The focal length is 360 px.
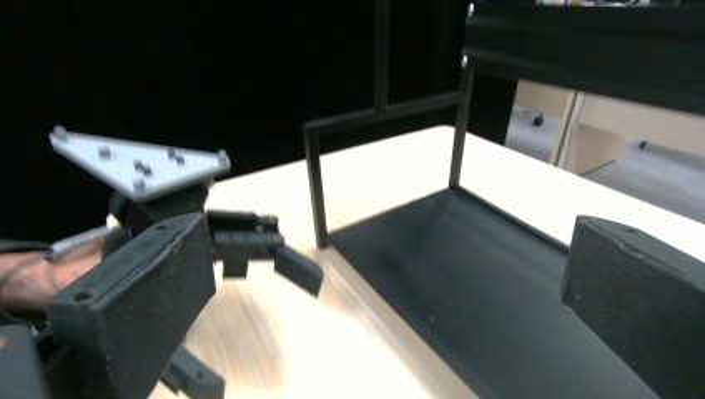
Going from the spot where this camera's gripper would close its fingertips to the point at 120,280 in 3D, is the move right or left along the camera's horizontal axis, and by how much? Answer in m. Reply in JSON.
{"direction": "left", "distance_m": 0.048}

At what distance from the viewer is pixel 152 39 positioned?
1048 millimetres

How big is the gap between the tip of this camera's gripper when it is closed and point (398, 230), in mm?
326

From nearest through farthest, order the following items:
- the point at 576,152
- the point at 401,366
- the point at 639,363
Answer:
the point at 639,363
the point at 401,366
the point at 576,152

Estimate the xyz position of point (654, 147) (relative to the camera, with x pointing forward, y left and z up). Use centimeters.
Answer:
(212.2, -179.0, 30.9)

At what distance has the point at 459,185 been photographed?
1.789ft

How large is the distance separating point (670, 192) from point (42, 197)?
2530mm

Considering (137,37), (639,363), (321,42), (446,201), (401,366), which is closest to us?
(639,363)

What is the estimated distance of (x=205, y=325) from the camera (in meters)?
0.331

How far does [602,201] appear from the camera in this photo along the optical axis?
48.9 cm

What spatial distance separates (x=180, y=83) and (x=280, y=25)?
14.87 inches

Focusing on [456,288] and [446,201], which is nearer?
[456,288]

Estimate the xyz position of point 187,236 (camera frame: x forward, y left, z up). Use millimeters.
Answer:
(81, 37, -8)

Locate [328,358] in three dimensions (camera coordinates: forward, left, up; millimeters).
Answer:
(298, 19, -131)

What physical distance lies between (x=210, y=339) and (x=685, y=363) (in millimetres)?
327

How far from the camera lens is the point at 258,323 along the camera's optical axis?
331 mm

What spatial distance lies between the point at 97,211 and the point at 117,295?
1.438 meters

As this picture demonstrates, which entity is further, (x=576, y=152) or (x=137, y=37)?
(x=576, y=152)

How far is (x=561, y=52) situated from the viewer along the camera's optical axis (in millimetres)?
290

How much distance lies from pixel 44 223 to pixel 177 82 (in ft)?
2.090

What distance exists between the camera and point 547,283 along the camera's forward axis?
0.353m

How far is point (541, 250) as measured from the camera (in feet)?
1.289

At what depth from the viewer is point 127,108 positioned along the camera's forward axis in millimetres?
1097

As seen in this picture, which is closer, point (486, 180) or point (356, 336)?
point (356, 336)

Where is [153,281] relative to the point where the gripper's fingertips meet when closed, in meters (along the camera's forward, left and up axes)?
(-0.045, 0.046, -0.009)

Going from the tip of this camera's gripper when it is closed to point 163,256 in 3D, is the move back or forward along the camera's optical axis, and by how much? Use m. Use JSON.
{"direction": "back", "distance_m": 0.041}

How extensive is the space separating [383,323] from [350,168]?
32.2cm
